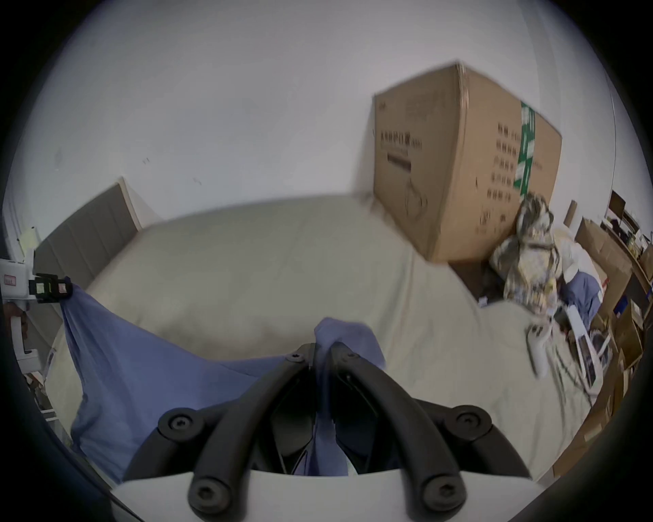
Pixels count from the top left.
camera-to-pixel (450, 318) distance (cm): 34.4
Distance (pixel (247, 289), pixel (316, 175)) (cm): 64.1
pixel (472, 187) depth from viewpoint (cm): 32.0
